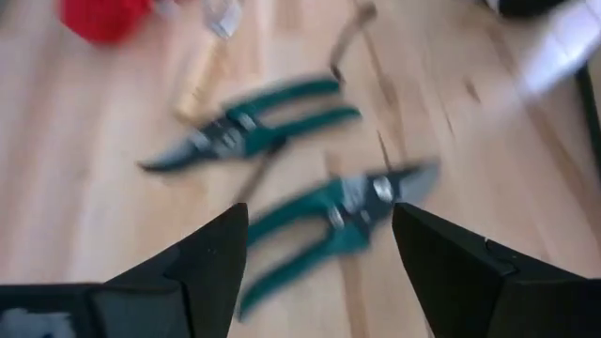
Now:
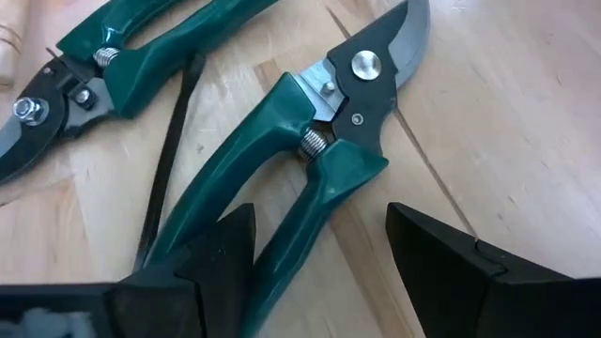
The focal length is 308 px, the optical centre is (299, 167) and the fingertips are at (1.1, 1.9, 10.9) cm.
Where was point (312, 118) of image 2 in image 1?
[341, 203]
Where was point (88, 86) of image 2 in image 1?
[232, 135]
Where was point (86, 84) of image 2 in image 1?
[231, 133]
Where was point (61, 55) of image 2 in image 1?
[223, 113]
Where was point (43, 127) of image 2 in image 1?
[203, 150]
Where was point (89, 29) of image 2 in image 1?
[242, 104]
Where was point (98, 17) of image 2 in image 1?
[248, 99]
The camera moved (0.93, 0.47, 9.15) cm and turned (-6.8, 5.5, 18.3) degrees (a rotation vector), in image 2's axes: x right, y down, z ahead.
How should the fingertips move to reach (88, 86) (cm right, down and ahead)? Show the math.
In image 1: (232, 135)
Lens distortion: small
With the camera's turn undone = (232, 135) rotated by (6.8, -5.5, -18.3) degrees = (186, 125)
Parallax in x = 186 - 88 = 98 px
Pixels from centre = 186 - 299 = -113 px
Depth = (focal length * move right - pixels from centre * move ahead) / parallax = (308 * 0.93 - (-113) * 9.15) / 98 = (286.44 - (-1033.95)) / 98 = 1320.39 / 98 = 13.5 cm
Right of the camera: about -9.4 cm
Down from the camera: about -3.6 cm
From the fingertips = (right, down, depth) - fingertips = (-9.4, -3.6, 13.5) - (1.1, 1.9, 10.9) = (-10.5, -5.5, 2.6) cm
Would closing now pinch that exact spot? no
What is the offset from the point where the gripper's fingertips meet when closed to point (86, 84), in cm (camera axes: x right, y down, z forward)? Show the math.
In image 1: (231, 133)
Lens distortion: small
With the camera's turn undone = (231, 133) rotated by (6.8, -5.5, -18.3) degrees = (185, 124)
Parallax in x = 185 - 86 = 99 px
Pixels from centre = 185 - 299 = -114 px
Depth = (focal length * move right - pixels from centre * move ahead) / parallax = (308 * 0.93 - (-114) * 9.15) / 99 = (286.44 - (-1043.1)) / 99 = 1329.54 / 99 = 13.4 cm
Right of the camera = (x - centre x) * depth / focal length = (86 - 299) * 13.4 / 308 = -9.3 cm
Down from the camera = (y - centre y) * depth / focal length = (84 - 167) * 13.4 / 308 = -3.6 cm
From the fingertips = (right, down, depth) - fingertips = (-9.3, -3.6, 13.4) - (1.1, 1.9, 10.9) = (-10.4, -5.5, 2.5) cm
Would closing now pinch that exact spot? no
